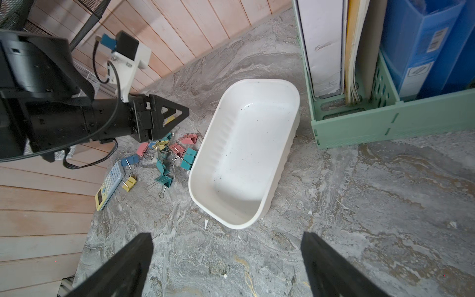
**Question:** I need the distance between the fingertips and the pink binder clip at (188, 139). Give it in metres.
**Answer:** 0.391 m

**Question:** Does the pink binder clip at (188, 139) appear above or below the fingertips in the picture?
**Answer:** above

